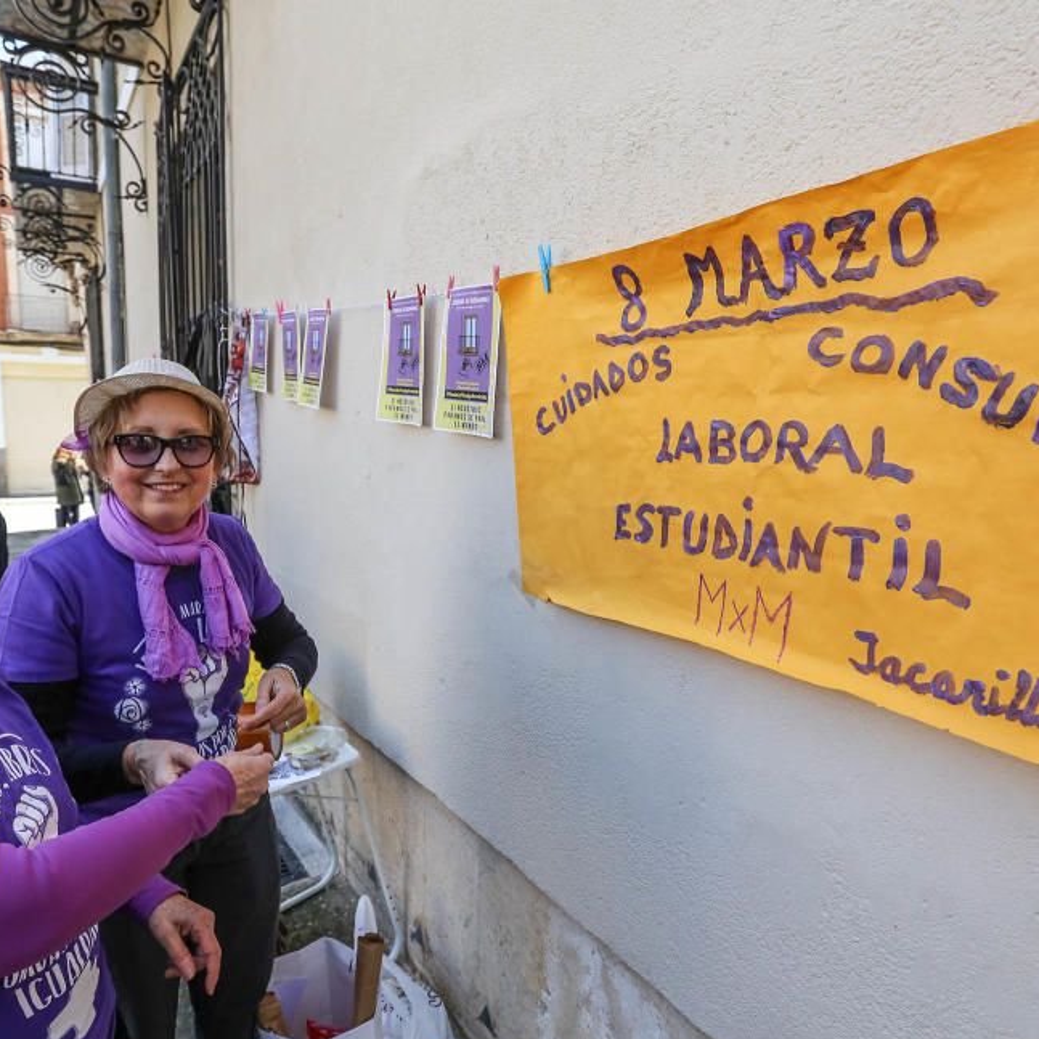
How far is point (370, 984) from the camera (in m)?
1.99
